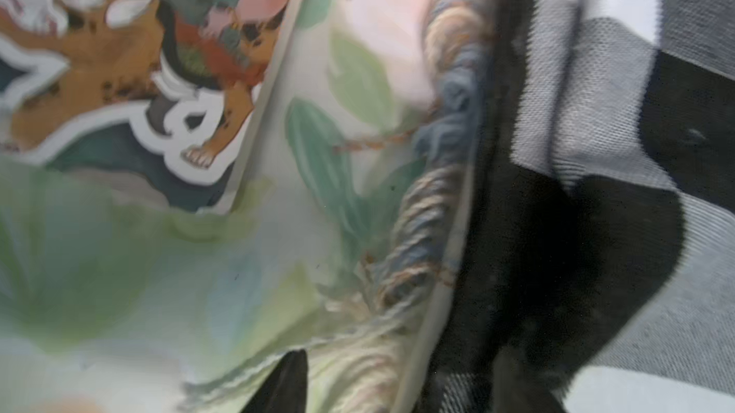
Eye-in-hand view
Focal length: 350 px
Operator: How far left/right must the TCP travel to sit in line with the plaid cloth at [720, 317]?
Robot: right by 13.7 cm
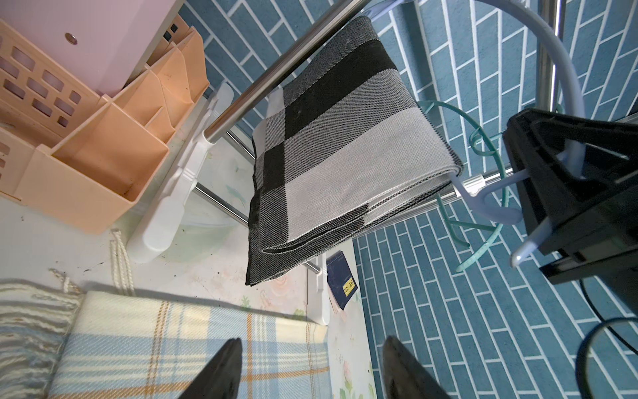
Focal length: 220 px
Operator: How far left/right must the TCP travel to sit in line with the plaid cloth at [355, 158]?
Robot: right by 4.3 cm
